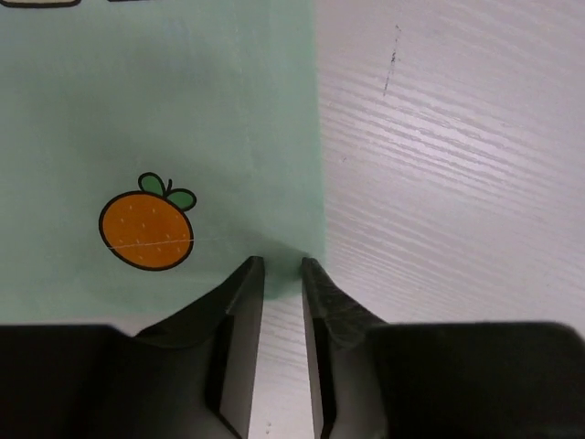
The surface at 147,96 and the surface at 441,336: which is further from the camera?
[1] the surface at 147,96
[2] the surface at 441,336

[1] the surface at 147,96

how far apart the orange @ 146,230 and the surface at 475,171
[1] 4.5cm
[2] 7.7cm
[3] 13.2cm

[3] 13.2cm

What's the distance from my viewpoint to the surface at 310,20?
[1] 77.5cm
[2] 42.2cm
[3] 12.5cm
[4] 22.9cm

[3] 12.5cm

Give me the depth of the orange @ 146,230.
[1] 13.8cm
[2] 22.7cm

[1] 13.8cm

